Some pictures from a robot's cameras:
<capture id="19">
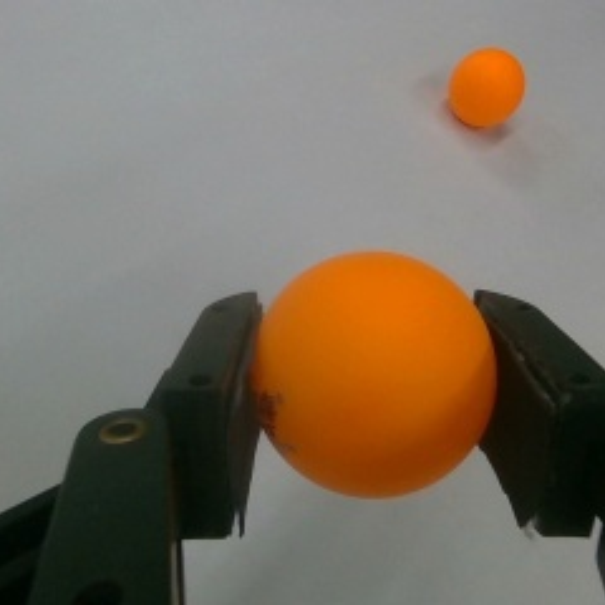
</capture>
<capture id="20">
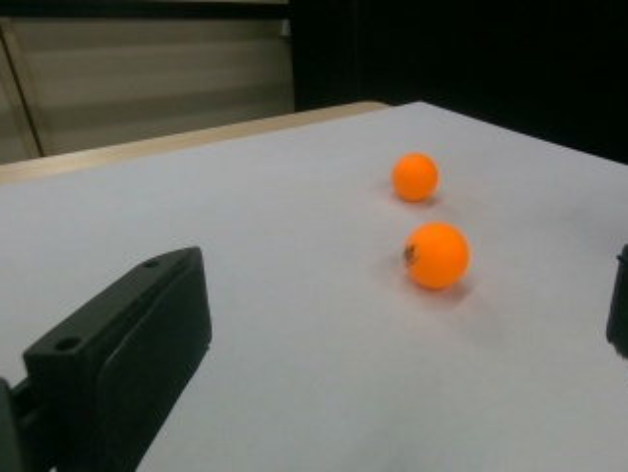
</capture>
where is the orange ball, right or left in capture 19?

Right

